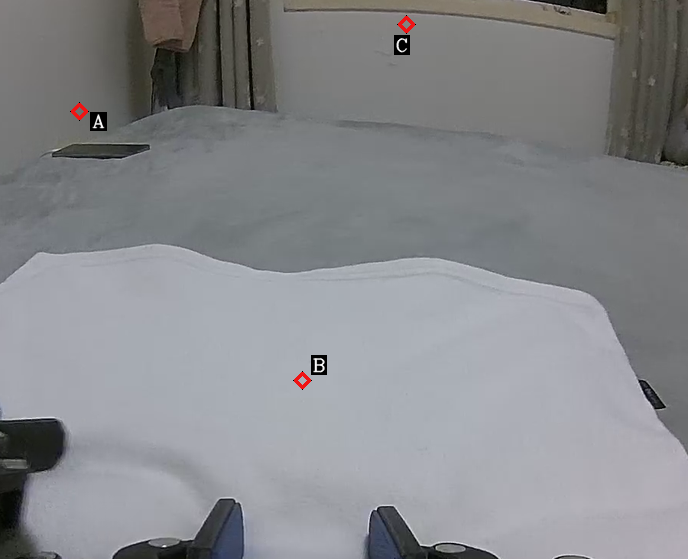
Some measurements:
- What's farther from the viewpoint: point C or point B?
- point C
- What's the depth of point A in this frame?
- approx. 1977 mm
